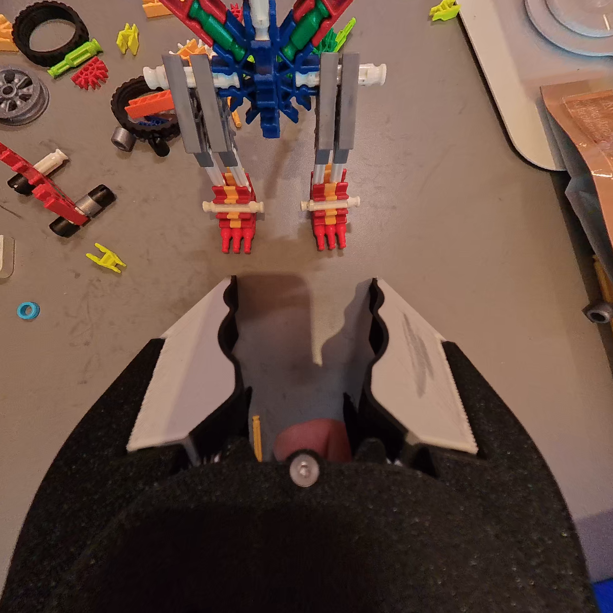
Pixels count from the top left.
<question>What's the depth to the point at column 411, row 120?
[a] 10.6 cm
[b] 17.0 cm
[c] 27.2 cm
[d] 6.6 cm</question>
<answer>b</answer>
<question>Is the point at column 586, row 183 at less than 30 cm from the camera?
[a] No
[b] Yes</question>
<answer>b</answer>
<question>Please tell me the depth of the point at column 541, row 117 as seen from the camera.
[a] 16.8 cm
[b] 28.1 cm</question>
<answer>a</answer>
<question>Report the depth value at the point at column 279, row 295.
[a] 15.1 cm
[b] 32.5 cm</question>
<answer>a</answer>
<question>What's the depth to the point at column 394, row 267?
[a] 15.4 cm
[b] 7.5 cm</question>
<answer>a</answer>
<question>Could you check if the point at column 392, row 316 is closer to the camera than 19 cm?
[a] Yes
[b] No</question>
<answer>a</answer>
